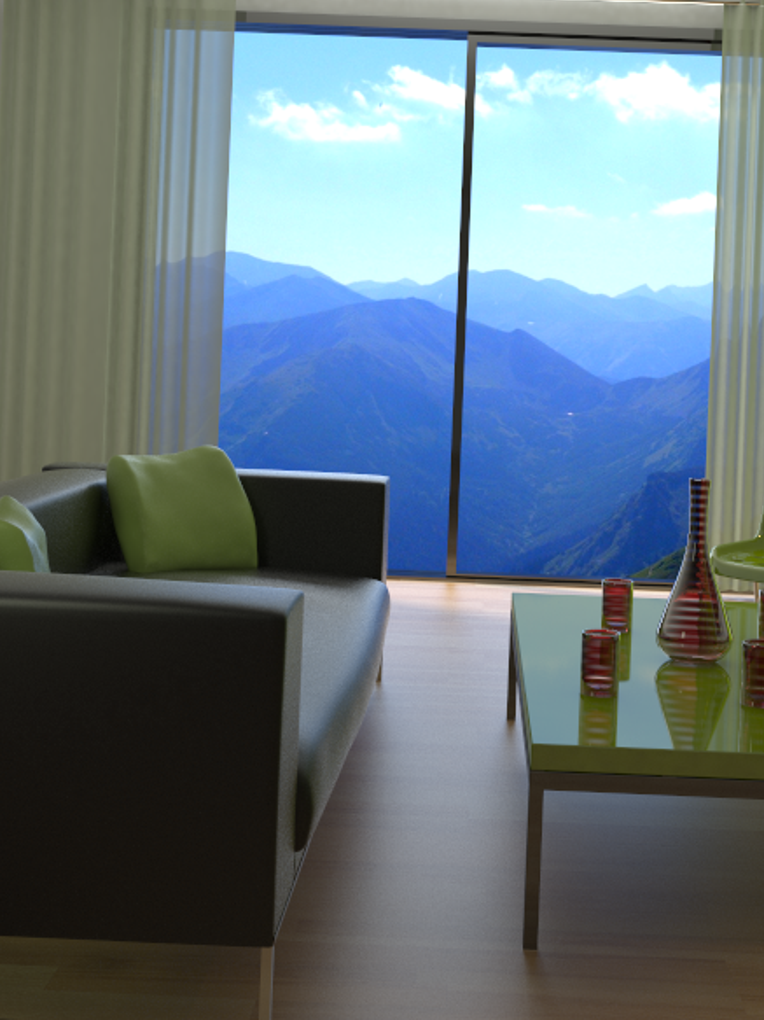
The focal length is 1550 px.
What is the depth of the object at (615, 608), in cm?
375.7
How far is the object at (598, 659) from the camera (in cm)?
303.1
